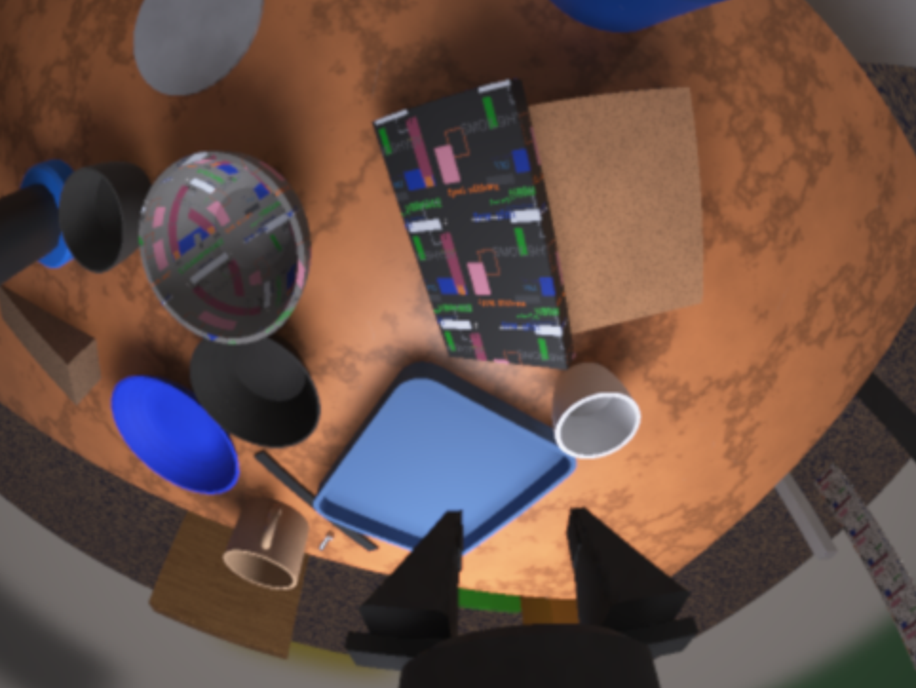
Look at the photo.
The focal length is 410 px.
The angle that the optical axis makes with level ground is 59°.
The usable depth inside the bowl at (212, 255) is 4.7cm.
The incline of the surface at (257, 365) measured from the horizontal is 0°.
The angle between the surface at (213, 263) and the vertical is 46°.
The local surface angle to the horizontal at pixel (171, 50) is 0°.
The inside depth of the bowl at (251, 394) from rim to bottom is 3.3cm.
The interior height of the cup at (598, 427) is 3.9cm.
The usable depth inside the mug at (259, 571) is 6.7cm.
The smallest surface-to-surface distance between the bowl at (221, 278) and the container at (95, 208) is 2.4cm.
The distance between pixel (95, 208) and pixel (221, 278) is 13.6cm.
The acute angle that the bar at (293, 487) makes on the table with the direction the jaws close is 63°.
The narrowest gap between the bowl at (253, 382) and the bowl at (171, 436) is 0.7cm.
